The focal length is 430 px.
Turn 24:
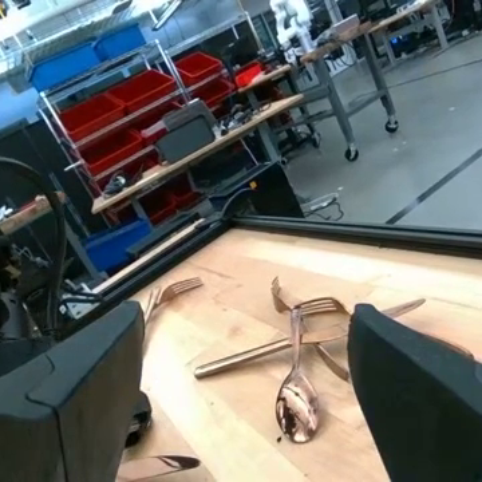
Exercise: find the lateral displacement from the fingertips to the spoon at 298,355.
71 mm right
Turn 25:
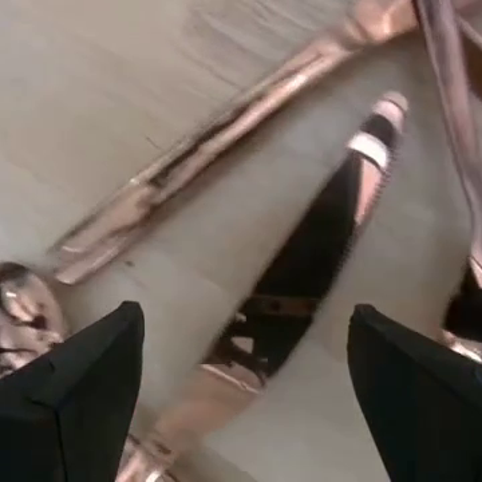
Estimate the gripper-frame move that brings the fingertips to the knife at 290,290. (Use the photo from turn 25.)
13 mm right, 2 mm up and 11 mm forward
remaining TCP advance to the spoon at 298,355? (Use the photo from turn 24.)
about 229 mm
